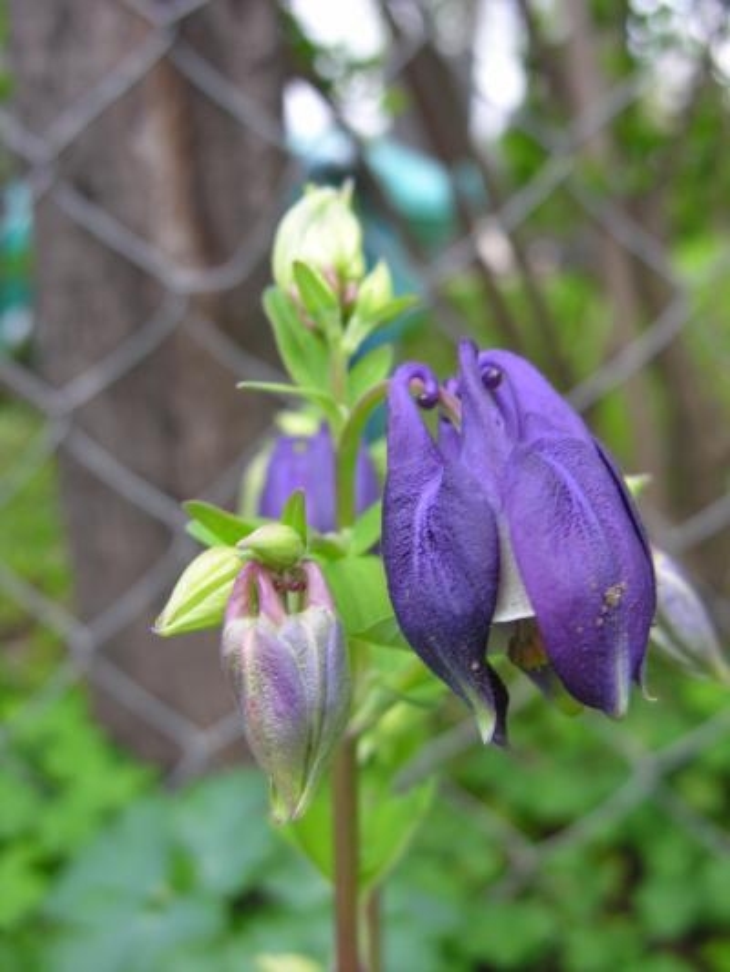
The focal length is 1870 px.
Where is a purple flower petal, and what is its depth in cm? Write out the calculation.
Location: (442, 555)
Edge pixels: (402, 369), (486, 737)
Size in the image = √((486 − 402)² + (737 − 369)²) = 377 px
Physical size ≈ 4.5 cm
Distance from the camera = focal length × physical size ÷ size in the image = 1870 × 4.5 ÷ 377 = 22.3 cm
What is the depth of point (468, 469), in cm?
23.2
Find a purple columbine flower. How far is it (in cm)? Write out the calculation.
Location: (511, 535)
Edge pixels: (424, 367), (592, 706)
Size in the image = √((592 − 424)² + (706 − 367)²) = 378 px
Physical size ≈ 4.5 cm
Distance from the camera = focal length × physical size ÷ size in the image = 1870 × 4.5 ÷ 378 = 22.3 cm
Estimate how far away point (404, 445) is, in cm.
23.4
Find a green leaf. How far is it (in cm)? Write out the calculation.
Location: (375, 825)
Edge pixels: (300, 848), (433, 794)
Size in the image = √((433 − 300)² + (848 − 794)²) = 144 px
Physical size ≈ 2.3 cm
Distance from the camera = focal length × physical size ÷ size in the image = 1870 × 2.3 ÷ 144 = 29.9 cm
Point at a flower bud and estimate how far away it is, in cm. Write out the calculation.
Location: (287, 679)
Edge pixels: (278, 579), (300, 816)
Size in the image = √((300 − 278)² + (816 − 579)²) = 238 px
Physical size ≈ 2.9 cm
Distance from the camera = focal length × physical size ÷ size in the image = 1870 × 2.9 ÷ 238 = 22.8 cm
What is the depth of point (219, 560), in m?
0.236
